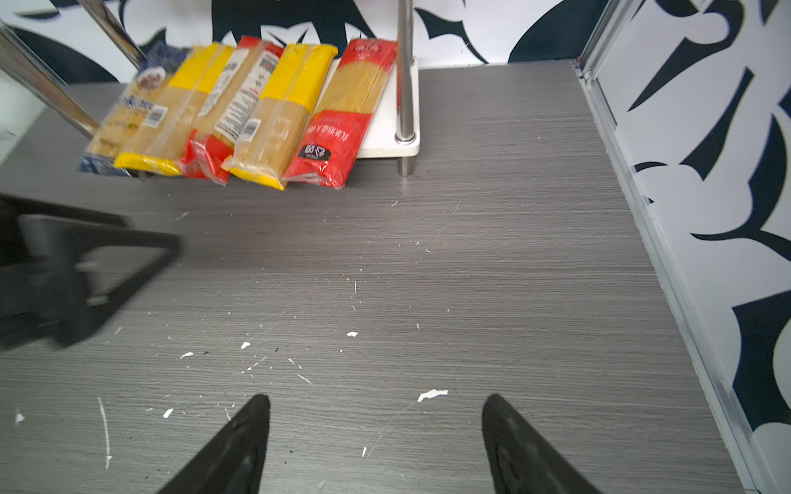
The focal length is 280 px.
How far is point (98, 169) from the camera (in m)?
0.383
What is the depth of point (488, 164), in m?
0.437
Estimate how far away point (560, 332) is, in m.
0.323
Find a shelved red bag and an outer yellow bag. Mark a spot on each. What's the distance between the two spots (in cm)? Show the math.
Shelved red bag: pixel (322, 163), depth ≈ 33.5 cm
Outer yellow bag: pixel (267, 141), depth ≈ 36.3 cm
Offset across the image ≈ 8.5 cm
Depth offset = 36.3 − 33.5 = 2.8 cm
Total distance = √(offset across the image² + depth offset²) = √(8.5² + 2.8²) = 8.9 cm
